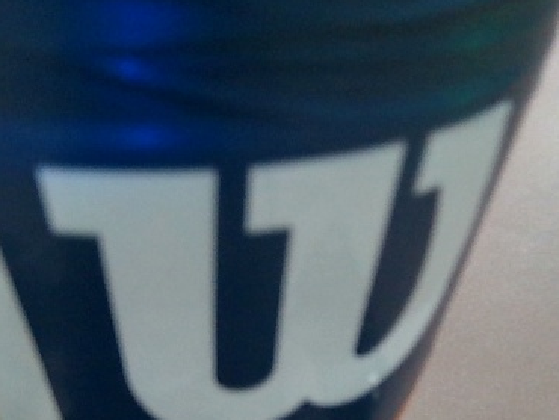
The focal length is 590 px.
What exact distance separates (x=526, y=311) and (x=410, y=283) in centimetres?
25.2

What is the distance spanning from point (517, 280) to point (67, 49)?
327 mm

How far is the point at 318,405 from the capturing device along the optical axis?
75mm

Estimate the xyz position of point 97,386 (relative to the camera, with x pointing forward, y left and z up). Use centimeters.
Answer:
(6.4, 2.1, -2.0)

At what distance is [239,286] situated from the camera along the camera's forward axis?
60mm

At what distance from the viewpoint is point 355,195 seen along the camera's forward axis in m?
0.063

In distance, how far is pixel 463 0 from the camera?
6.5 cm

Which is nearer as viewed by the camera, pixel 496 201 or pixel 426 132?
pixel 426 132

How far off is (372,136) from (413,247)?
23 millimetres

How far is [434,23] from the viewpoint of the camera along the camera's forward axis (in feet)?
0.208

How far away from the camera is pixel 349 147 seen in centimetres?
6.1

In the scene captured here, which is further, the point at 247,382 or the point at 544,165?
the point at 544,165

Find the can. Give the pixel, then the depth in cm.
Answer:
[237,275], 6.0 cm

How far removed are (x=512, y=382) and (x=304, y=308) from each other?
245 mm

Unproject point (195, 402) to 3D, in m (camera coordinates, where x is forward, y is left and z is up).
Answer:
(0.066, 0.010, -0.022)

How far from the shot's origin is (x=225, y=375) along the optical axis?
0.065 metres

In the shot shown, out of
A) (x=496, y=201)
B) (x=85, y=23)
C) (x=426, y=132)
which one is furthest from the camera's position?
(x=496, y=201)

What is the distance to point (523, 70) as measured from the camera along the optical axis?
0.413ft
